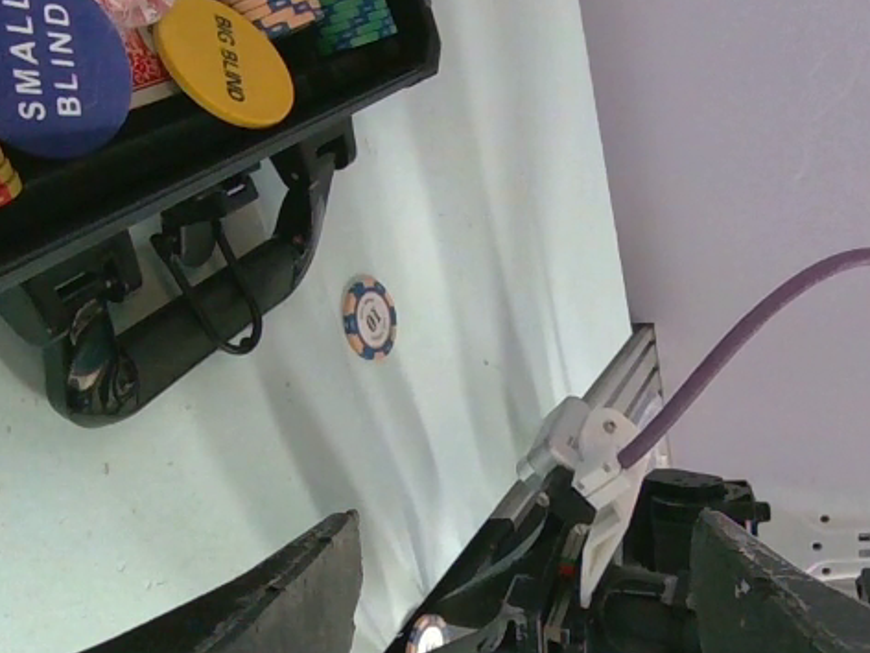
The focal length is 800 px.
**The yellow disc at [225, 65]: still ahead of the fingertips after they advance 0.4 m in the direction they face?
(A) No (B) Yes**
A

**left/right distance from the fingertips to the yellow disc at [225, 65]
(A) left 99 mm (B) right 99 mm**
A

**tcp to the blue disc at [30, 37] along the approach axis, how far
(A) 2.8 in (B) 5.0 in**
B

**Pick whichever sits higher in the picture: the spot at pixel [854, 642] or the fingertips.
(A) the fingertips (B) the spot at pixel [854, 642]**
A

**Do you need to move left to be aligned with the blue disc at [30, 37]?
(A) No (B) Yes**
B

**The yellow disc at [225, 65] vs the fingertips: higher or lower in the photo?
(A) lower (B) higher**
B

